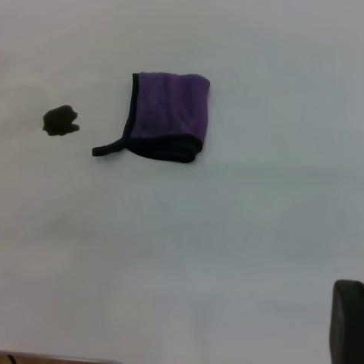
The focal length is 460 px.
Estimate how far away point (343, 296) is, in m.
0.113
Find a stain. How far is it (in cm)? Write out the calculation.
Pixel: (60, 121)
Edge pixels: (43, 123), (75, 118)
Size in the image = sqrt((75 - 43)**2 + (123 - 118)**2) = 32 px
Real size ~ 4.0 cm
Depth = focal length * real size / size in the image = 460 * 4.0 / 32 = 57.5 cm
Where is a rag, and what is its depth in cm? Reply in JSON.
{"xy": [167, 116], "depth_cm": 56.0}
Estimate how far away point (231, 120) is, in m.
0.585
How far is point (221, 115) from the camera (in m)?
0.589
